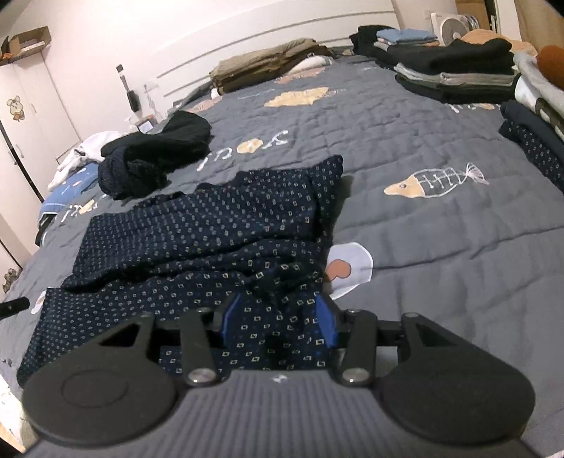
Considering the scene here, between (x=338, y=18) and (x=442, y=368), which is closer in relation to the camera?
(x=442, y=368)

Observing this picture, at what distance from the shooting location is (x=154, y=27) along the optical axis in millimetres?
1252

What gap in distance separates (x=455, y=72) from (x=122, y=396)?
668 mm

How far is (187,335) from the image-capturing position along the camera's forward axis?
76 mm

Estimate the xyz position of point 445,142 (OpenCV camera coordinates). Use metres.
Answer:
(0.251, -0.144, 0.321)

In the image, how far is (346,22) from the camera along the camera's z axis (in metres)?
1.172

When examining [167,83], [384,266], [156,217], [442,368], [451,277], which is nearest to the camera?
[442,368]

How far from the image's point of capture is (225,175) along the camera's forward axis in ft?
1.478

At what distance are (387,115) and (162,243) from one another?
0.458 meters

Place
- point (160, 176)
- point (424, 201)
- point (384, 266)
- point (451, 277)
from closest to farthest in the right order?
point (451, 277)
point (384, 266)
point (424, 201)
point (160, 176)

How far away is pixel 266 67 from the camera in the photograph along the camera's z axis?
3.884 feet

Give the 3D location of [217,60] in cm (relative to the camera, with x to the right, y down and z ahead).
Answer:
(-40.5, -115.8, 140.2)

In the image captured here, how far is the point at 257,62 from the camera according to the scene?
1172 millimetres

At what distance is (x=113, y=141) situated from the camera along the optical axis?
58.1 cm

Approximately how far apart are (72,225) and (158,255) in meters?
0.559

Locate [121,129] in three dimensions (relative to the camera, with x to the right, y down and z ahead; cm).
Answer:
(-134.6, -91.9, 180.5)

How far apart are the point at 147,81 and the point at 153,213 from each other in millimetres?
1828

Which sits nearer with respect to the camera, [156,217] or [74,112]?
[156,217]

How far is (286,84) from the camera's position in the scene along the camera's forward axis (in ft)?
3.362

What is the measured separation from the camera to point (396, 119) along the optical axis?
42.0 centimetres

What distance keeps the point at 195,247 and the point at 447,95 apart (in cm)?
56.6

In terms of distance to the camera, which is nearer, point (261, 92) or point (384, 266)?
point (384, 266)

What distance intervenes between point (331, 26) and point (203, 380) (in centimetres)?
178.9
